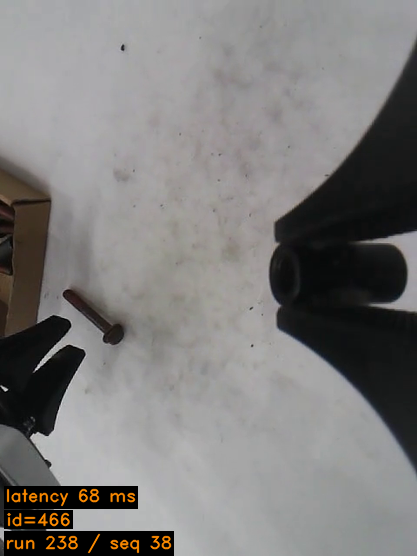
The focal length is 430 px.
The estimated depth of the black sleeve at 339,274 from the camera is eleven centimetres.
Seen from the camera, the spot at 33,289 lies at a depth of forty-two centimetres.
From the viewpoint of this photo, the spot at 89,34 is thirty-one centimetres away.
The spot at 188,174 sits thirty centimetres from the camera.
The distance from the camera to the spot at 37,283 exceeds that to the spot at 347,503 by eleven centimetres.
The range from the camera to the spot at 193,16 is twenty-seven centimetres.
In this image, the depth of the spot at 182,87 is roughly twenty-nine centimetres.
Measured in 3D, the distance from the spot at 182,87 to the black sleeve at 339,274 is twenty-two centimetres.
